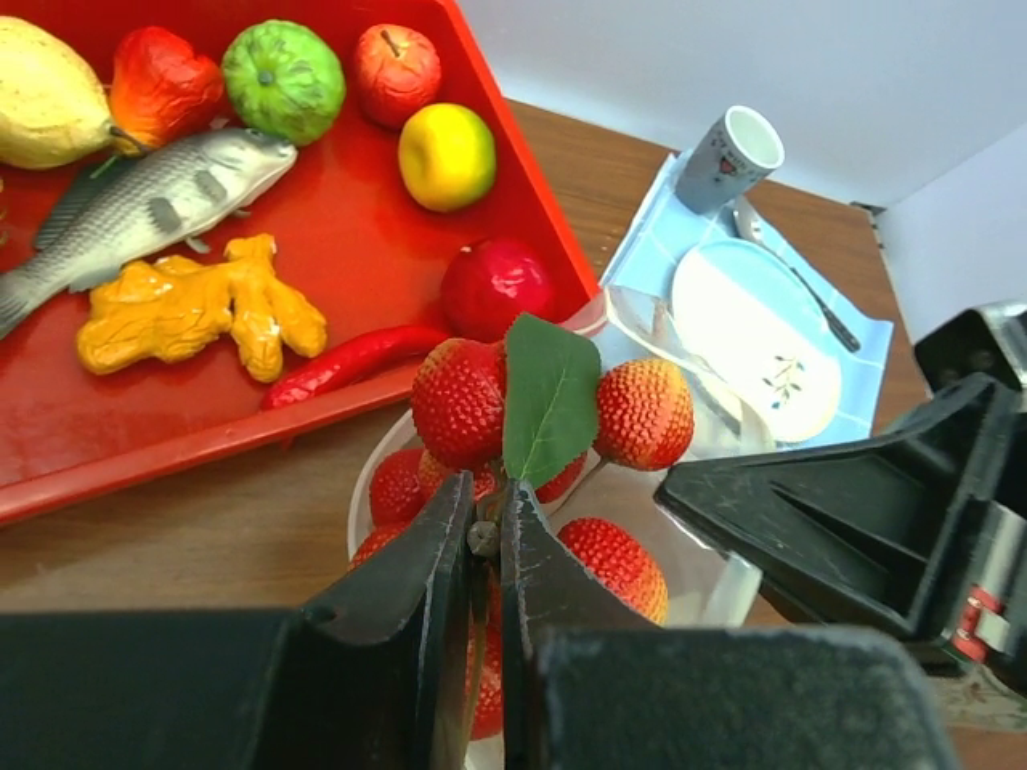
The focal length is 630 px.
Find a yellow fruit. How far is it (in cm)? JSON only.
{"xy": [55, 113], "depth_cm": 32.3}
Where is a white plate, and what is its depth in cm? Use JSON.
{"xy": [764, 352], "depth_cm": 59.1}
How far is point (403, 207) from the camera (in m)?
0.471
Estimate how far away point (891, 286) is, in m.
0.761
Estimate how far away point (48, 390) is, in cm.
33.1
